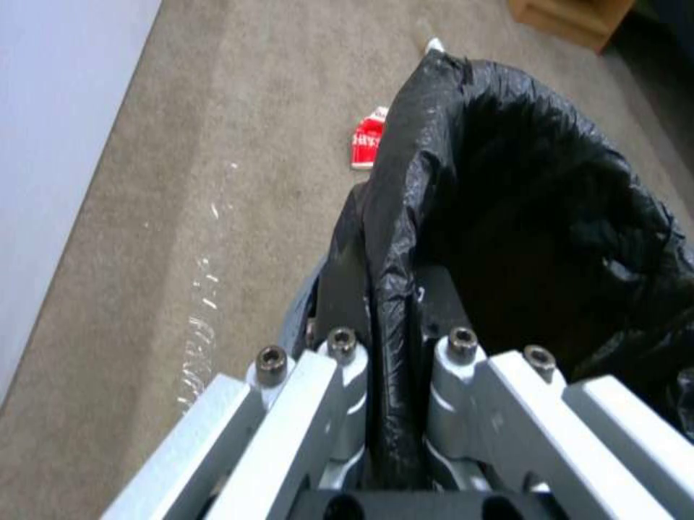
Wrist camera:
**The surface at [243, 248] to the surface at [183, 157], how far?**
roughly 18 centimeters

**Less than 140 centimeters between the lens and the surface at [183, 157]? Return a boolean.**
true

**At what distance from the camera does the surface at [183, 355] appear?**
roughly 50 centimeters

